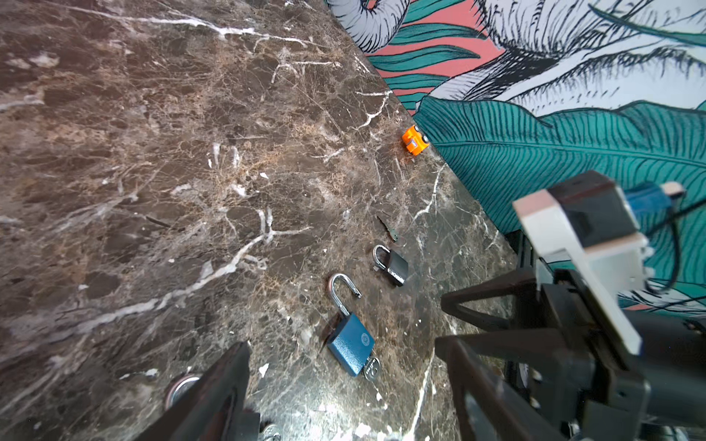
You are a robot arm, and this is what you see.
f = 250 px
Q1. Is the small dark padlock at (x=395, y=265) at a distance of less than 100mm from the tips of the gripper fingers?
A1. No

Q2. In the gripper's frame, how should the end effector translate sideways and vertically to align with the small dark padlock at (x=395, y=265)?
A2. Right: 62mm, then down: 95mm

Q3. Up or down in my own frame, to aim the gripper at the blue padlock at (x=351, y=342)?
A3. Down

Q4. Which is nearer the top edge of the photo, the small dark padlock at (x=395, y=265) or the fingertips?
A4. The small dark padlock at (x=395, y=265)

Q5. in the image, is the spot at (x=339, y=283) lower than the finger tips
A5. No

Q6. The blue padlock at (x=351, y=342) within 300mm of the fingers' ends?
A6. Yes

